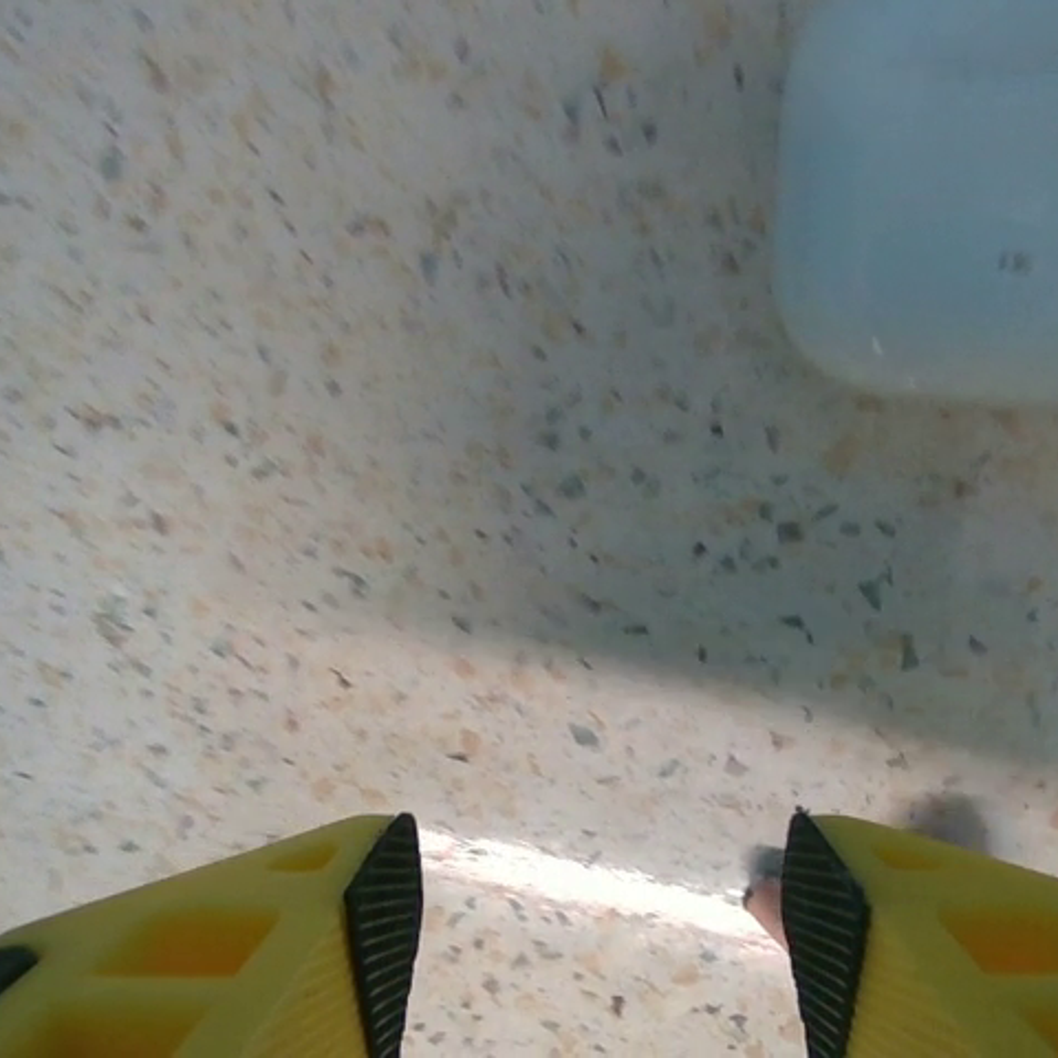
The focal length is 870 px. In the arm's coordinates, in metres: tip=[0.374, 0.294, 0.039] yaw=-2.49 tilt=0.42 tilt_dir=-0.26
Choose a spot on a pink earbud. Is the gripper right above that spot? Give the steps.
Pink earbud: pixel (763, 907)
Spot straight below the gripper: (652, 762)
Error right in the image ≈ 0.015 m
Error up in the image ≈ -0.019 m
Image right, in the arm's axes = (cos(yaw), sin(yaw)) = (cos(-2.49), sin(-2.49)) = (-0.795, -0.606)
Image up, in the arm's axes = (-sin(yaw), cos(yaw)) = (0.606, -0.795)
Move = error right * image right + error up * image up = 0.015 * (-0.795, -0.606) + (-0.019) * (0.606, -0.795) = (-0.023, 0.006) m
Goal = tip + move = (0.374, 0.294) + (-0.023, 0.006) = (0.351, 0.300) m
Length of the move = sqrt((-0.023)^2 + 0.006^2) = 0.024 m
Lined up (within 0.02 m)? 0.024 >= 0.02, so no
